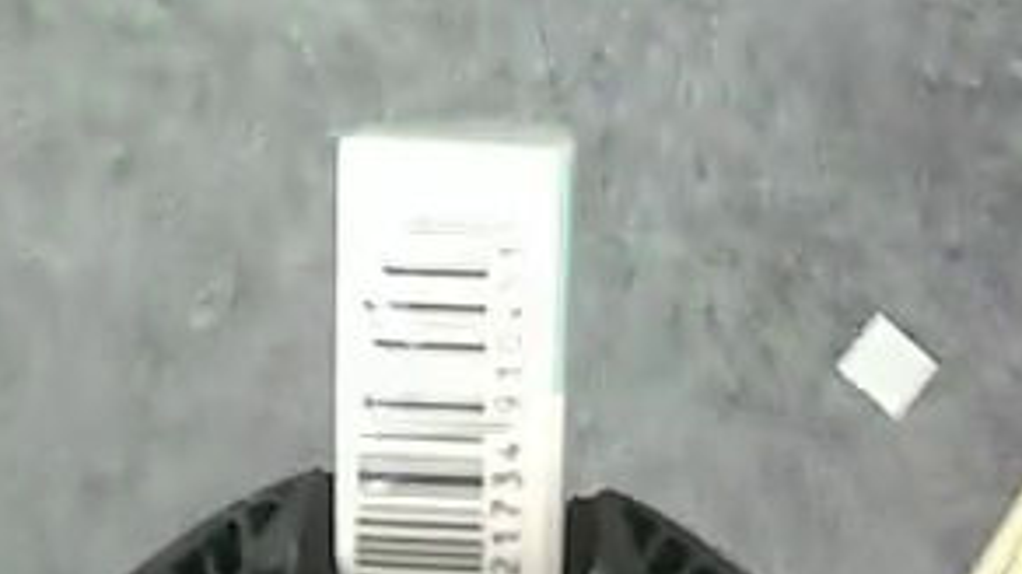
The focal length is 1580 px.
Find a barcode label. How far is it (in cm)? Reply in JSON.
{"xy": [456, 453], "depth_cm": 12.2}
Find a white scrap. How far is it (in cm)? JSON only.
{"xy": [890, 362], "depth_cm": 26.5}
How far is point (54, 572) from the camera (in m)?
0.267
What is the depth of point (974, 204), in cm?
27.0
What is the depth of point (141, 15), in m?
0.276
